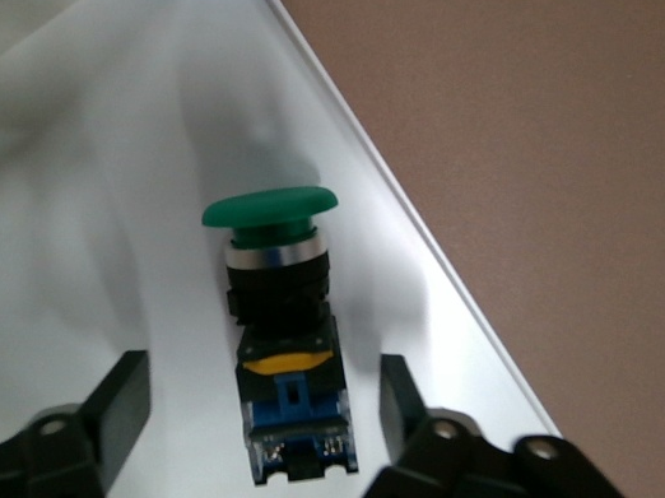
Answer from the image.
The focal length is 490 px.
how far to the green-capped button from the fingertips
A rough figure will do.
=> 0.06 metres
